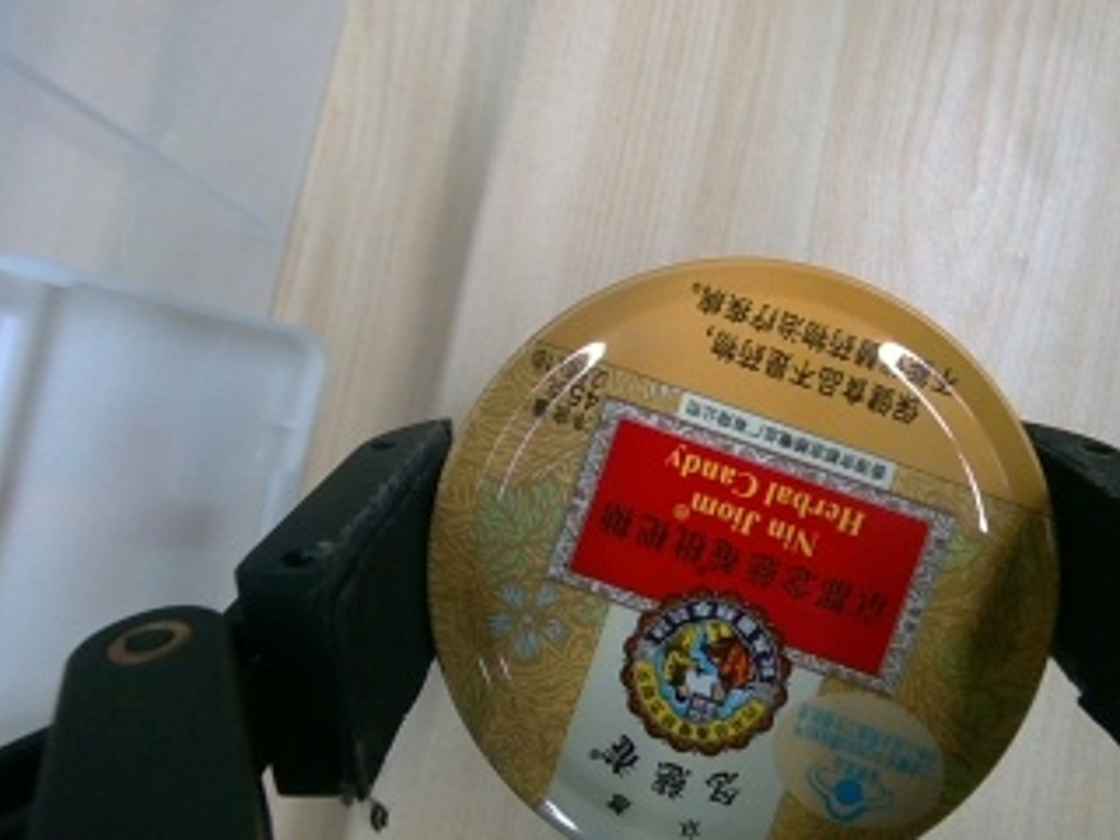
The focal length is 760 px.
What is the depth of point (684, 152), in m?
0.193
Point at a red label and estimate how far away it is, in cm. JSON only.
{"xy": [701, 519], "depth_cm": 8.0}
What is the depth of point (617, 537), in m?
0.080
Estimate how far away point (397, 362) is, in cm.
18.7
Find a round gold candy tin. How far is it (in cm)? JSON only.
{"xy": [747, 568], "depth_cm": 8.0}
